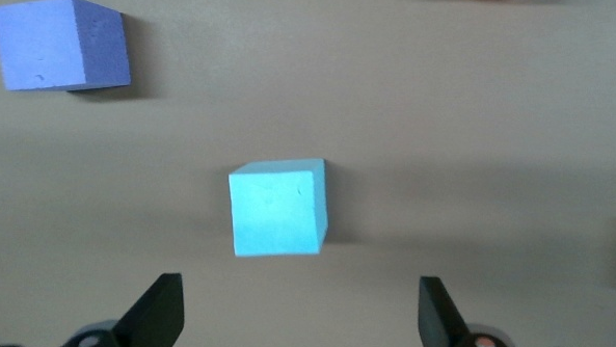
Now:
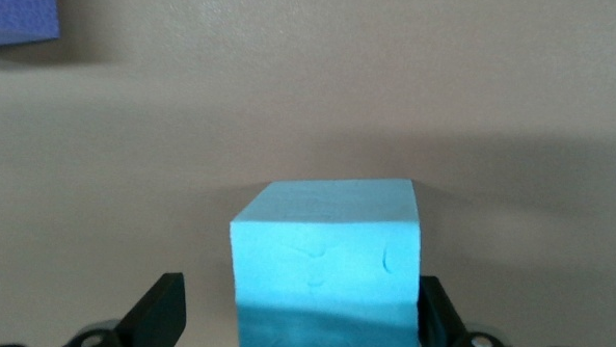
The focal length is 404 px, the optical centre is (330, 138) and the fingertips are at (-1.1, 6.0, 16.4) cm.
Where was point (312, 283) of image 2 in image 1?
[267, 202]
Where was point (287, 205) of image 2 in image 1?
[256, 168]
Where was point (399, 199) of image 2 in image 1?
[310, 165]
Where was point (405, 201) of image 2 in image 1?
[313, 165]
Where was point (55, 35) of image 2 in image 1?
[128, 83]
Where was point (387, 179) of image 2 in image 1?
[308, 158]
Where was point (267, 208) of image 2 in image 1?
[246, 170]
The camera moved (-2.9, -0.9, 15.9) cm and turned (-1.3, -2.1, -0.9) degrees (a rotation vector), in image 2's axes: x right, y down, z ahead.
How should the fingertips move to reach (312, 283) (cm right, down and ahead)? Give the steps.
Same point in image 1: (267, 202)
Lens distortion: small
Without the rotation = (267, 202) rotated by (1.3, 2.1, 0.9) degrees = (281, 191)
Parallax in y = 191 - 283 = -92 px
Pixels from centre = 191 - 138 = 53 px
Depth = (focal length * move down - pixels from centre * move ahead) / parallax = (404 * (-0.9) - 53 * 15.9) / (-92) = (-363.6 - 842.7) / (-92) = -1206.3 / (-92) = 13.1 cm
Right of the camera = (x - centre x) * depth / focal length = (312 - 330) * 13.1 / 404 = -0.6 cm
Down from the camera = (y - centre y) * depth / focal length = (283 - 138) * 13.1 / 404 = 4.7 cm
Offset = (right, down, depth) - fingertips = (-0.6, 4.7, 13.1) - (-1.1, 6.0, 16.4) = (0.5, -1.3, -3.3) cm
Between the fingers? maybe
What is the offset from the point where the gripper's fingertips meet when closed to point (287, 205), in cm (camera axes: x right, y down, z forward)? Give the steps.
Same point in image 1: (256, 168)
Lens distortion: small
Without the rotation = (256, 168) rotated by (1.3, 2.1, 0.9) degrees = (271, 158)
Parallax in y = 158 - 205 = -47 px
Pixels from centre = 158 - 138 = 20 px
Depth = (focal length * move down - pixels from centre * move ahead) / parallax = (404 * (-0.9) - 20 * 15.9) / (-47) = (-363.6 - 318) / (-47) = -681.6 / (-47) = 14.5 cm
Right of the camera = (x - centre x) * depth / focal length = (287 - 330) * 14.5 / 404 = -1.5 cm
Down from the camera = (y - centre y) * depth / focal length = (205 - 138) * 14.5 / 404 = 2.4 cm
Offset = (right, down, depth) - fingertips = (-1.5, 2.4, 14.5) - (-1.1, 6.0, 16.4) = (-0.4, -3.6, -1.9) cm
Between the fingers? no
